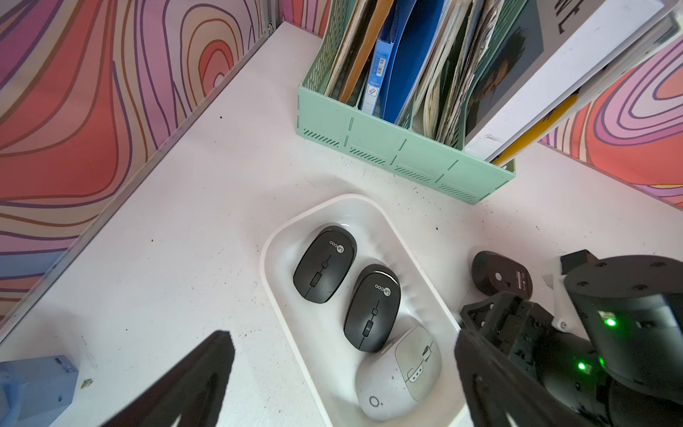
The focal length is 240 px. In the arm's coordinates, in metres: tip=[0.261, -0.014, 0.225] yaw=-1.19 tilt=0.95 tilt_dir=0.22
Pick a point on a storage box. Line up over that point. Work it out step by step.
Storage box: at (347, 198)
Spot straight below the gripper: (304, 341)
Gap right in the image ≈ 0.041 m
Gap up in the image ≈ 0.155 m
Image right, in the arm's axes = (cos(yaw), sin(yaw)) = (cos(-1.19), sin(-1.19)) = (0.372, -0.928)
Image up, in the arm's axes = (-sin(yaw), cos(yaw)) = (0.928, 0.372)
Move = gap right × image right + gap up × image up = 0.041 × (0.372, -0.928) + 0.155 × (0.928, 0.372) = (0.159, 0.020) m
New position = tip + move = (0.261, -0.014) + (0.159, 0.020) = (0.420, 0.006) m
Distance to move = √(0.159² + 0.020²) = 0.160 m
Already lined up (within 0.02 m)? 0.160 ≥ 0.02, so no
